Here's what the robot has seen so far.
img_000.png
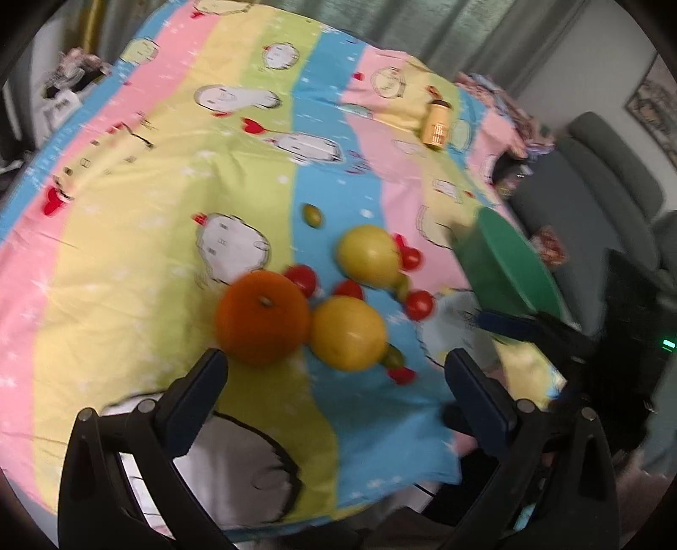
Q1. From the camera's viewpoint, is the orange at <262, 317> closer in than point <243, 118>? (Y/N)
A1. Y

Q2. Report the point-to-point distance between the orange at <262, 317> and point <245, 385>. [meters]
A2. 0.047

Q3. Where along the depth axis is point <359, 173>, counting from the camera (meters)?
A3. 0.320

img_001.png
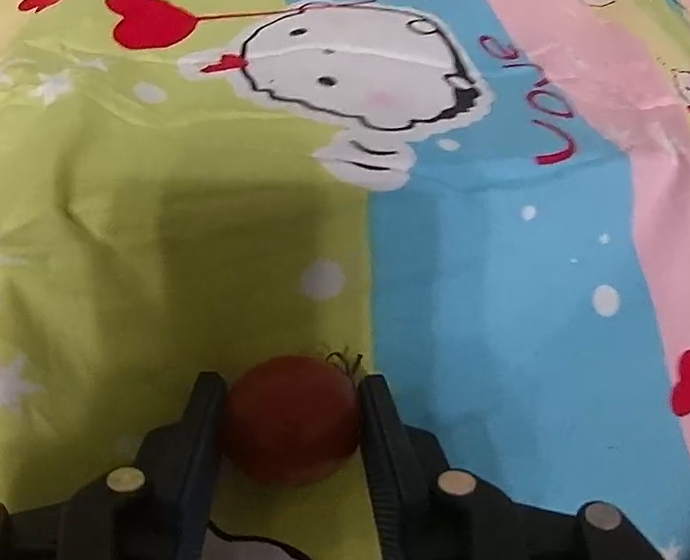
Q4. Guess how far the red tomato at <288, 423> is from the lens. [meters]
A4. 0.102

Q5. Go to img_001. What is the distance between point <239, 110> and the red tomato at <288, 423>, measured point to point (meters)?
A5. 0.098

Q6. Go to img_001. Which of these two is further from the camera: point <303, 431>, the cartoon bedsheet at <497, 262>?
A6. cartoon bedsheet at <497, 262>

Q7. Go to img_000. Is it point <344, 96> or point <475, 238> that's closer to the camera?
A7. point <475, 238>

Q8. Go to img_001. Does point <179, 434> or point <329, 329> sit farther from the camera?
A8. point <329, 329>

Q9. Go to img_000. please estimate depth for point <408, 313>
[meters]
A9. 0.243

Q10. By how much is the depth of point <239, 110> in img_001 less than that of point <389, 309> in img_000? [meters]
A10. 0.102

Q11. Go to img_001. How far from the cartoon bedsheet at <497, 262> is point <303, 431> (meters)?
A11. 0.082

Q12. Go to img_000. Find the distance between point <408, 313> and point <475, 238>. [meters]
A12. 0.127

